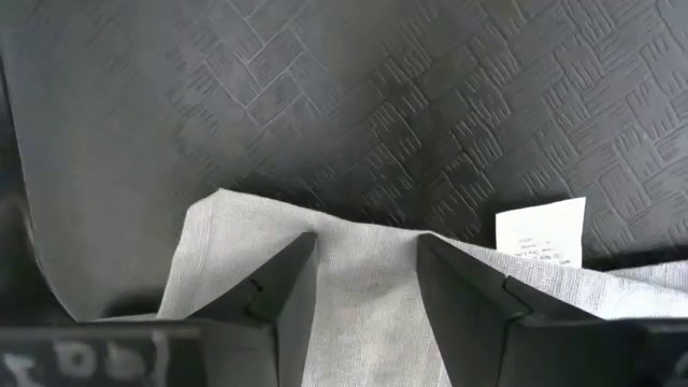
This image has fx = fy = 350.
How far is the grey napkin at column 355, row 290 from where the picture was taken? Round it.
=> I'd estimate 4 in.
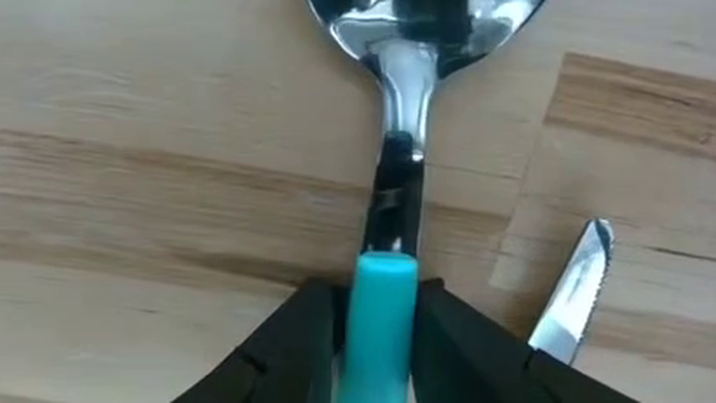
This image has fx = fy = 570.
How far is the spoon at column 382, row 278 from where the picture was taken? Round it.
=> I'd estimate 4 in.
